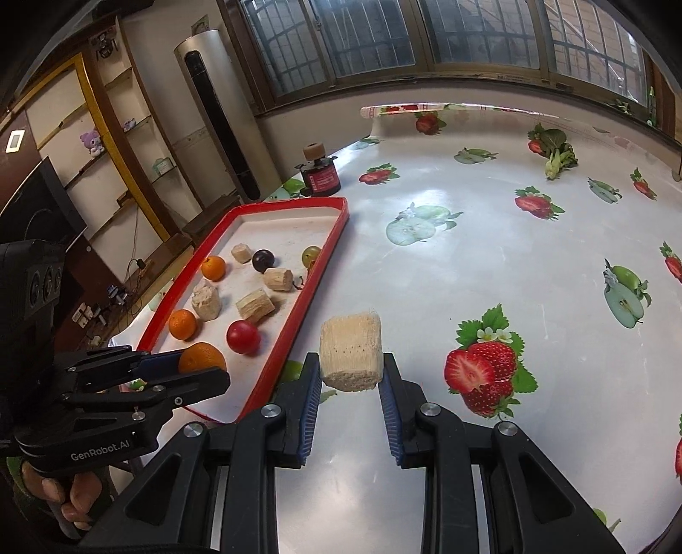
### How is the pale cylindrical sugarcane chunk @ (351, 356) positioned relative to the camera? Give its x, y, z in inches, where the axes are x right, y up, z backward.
0.1, -1.0, -4.2

